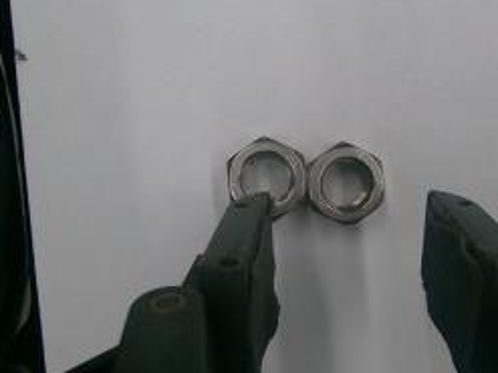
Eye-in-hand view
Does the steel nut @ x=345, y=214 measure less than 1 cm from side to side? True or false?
false
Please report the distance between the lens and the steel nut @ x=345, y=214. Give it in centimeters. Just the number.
12.0
